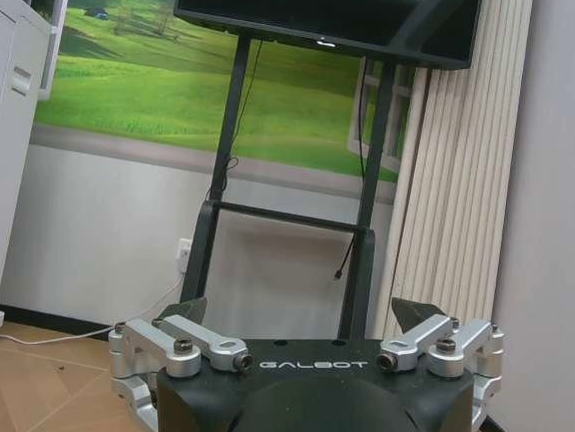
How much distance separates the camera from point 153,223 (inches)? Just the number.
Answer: 57.4
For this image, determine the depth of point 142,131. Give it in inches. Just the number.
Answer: 57.7
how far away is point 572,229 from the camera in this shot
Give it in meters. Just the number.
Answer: 1.041
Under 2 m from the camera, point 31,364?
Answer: yes
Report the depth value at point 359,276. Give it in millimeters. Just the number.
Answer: 1194
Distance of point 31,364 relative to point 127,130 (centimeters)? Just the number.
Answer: 84.9
